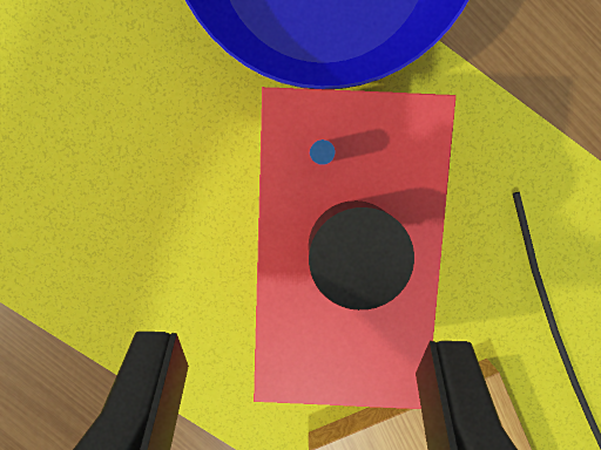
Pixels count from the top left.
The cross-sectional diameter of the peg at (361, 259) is 3.4 cm.
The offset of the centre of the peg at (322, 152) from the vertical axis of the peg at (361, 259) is 3.6 cm.
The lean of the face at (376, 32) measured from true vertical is 90°.
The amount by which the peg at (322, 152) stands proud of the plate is 1.9 cm.
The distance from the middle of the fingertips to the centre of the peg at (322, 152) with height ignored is 5.4 cm.
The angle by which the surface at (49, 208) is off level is 0°.
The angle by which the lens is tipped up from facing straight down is 9°.
